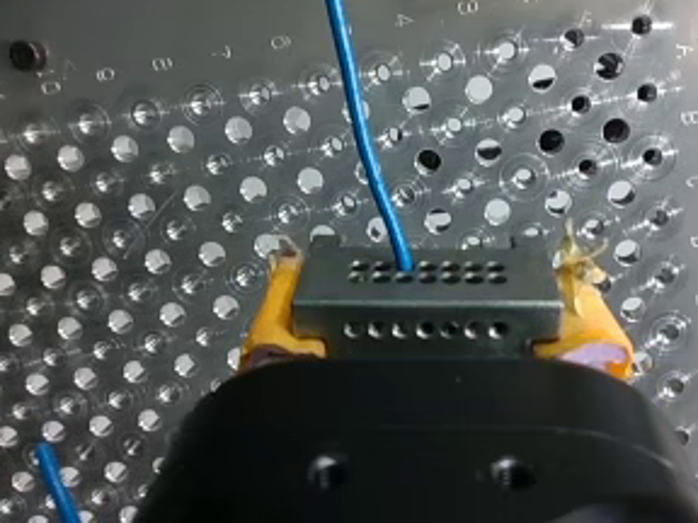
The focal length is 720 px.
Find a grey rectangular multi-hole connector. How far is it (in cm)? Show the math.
Position in the image: (473, 306)
Edge pixels: (296, 297), (558, 297)
Apparent size = 558 - 296 = 262 px
Physical size: about 4.1 cm
Depth = focal length * physical size / apparent size = 720 * 4.1 / 262 = 11.3 cm
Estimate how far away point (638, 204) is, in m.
0.235
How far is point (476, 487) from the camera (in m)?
0.070
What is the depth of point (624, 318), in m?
0.246
